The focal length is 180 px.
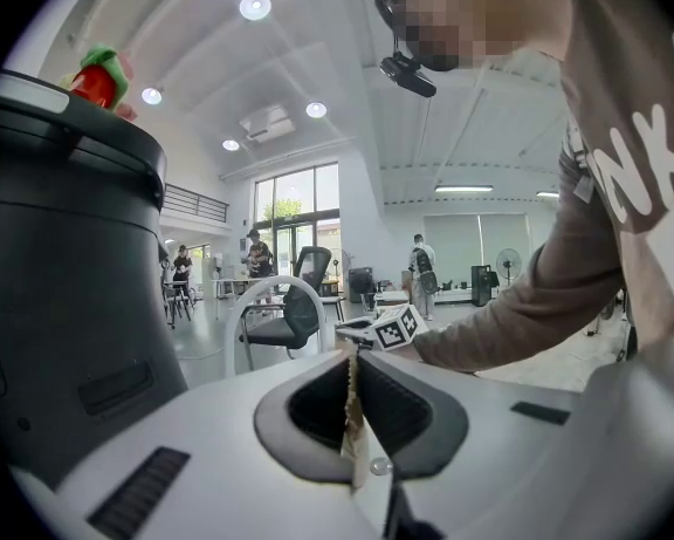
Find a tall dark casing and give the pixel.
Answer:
(56, 261)

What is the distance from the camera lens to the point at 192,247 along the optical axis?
6636mm

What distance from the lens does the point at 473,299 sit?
3.95 metres

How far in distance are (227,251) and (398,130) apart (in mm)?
7081

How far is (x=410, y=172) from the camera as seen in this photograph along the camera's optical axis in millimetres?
2817

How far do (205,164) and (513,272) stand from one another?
408.02 inches

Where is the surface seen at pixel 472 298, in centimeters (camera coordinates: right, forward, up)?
(365.7, 399.8, -79.1)

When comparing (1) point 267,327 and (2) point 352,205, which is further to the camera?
(2) point 352,205

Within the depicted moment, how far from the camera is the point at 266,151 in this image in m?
5.32

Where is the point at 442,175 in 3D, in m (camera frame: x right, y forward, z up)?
(2.004, 2.776, 1.826)

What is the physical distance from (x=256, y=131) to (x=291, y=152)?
133.1cm

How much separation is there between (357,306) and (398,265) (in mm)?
1699

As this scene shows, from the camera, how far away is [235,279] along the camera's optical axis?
284.1cm

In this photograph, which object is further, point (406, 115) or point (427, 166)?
point (427, 166)

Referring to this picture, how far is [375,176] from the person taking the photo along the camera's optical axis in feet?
8.86

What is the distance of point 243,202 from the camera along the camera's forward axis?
20.766ft

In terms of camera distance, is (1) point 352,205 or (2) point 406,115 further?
(1) point 352,205

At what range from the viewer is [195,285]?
6263mm
